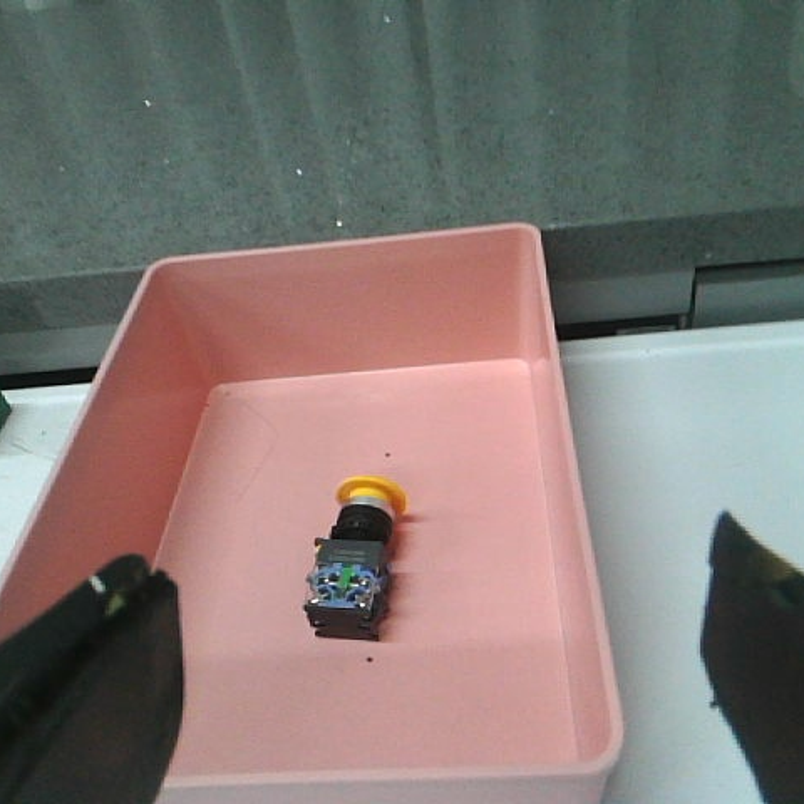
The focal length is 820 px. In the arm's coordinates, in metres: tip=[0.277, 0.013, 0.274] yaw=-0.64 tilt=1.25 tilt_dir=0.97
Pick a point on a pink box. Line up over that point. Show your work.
Pink box: pixel (265, 376)
Going straight down, the gripper lands: below the image
Offset right in the image ≈ -0.141 m
Offset up in the image ≈ 0.359 m
Image right, in the arm's axes = (cos(yaw), sin(yaw)) = (cos(-0.64), sin(-0.64)) = (0.802, -0.597)
Image up, in the arm's axes = (-sin(yaw), cos(yaw)) = (0.597, 0.802)
Move = offset right × image right + offset up × image up = -0.141 × (0.802, -0.597) + 0.359 × (0.597, 0.802) = (0.101, 0.372) m
New position = tip + move = (0.277, 0.013) + (0.101, 0.372) = (0.378, 0.385) m
Distance to move = √(0.101² + 0.372²) = 0.385 m
Lined up before moving (within 0.02 m)? 0.385 ≥ 0.02, so no
